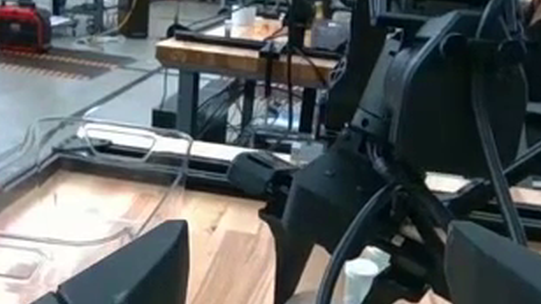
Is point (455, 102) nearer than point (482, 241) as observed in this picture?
No

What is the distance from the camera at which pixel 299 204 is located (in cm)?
33.7

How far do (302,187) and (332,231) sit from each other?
0.031m

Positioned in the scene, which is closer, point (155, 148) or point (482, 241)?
point (482, 241)

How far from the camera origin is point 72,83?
4401 mm

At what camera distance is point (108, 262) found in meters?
0.086

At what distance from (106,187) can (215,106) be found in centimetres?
154.1

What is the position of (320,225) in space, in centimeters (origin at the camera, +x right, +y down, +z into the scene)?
(2.9, 4.3, 33.1)

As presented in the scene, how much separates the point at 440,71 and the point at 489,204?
19.22 inches

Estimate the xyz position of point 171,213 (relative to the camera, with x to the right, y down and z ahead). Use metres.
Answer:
(-0.116, 0.072, 0.667)

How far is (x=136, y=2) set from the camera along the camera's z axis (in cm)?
503.2

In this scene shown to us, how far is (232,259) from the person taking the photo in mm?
585

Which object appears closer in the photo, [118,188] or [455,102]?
[455,102]

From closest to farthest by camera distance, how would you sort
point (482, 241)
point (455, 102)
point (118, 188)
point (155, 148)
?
point (482, 241)
point (455, 102)
point (118, 188)
point (155, 148)

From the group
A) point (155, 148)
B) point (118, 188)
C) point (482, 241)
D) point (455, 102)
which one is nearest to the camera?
point (482, 241)

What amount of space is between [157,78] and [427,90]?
4514 millimetres

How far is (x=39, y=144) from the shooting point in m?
0.706

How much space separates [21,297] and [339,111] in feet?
1.328

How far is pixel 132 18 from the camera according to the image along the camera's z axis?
5.151m

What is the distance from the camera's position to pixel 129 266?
8.4cm

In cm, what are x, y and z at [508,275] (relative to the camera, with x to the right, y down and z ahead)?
(3.5, 1.8, 8.2)

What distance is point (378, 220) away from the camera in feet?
1.032

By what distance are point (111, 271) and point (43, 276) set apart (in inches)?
13.37
